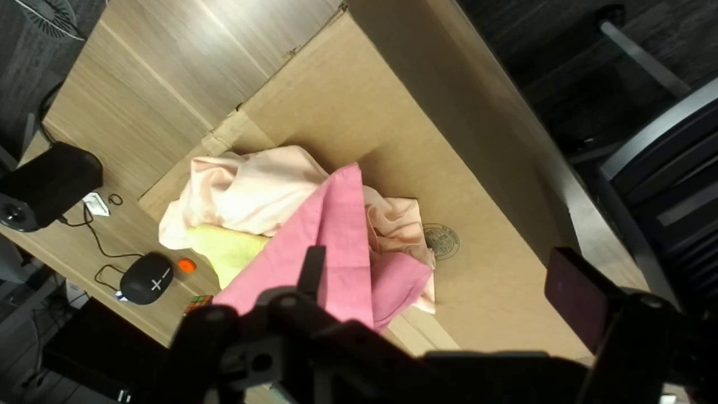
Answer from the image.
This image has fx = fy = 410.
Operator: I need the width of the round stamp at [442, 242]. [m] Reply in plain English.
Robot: The real width of the round stamp at [442, 242] is roughly 0.033 m.
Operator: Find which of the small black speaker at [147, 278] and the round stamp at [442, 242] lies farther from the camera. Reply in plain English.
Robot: Comparing the small black speaker at [147, 278] with the round stamp at [442, 242], the object at greater depth is the small black speaker.
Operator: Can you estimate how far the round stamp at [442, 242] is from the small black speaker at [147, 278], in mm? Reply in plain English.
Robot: The vector from the small black speaker at [147, 278] to the round stamp at [442, 242] has a length of 789 mm.
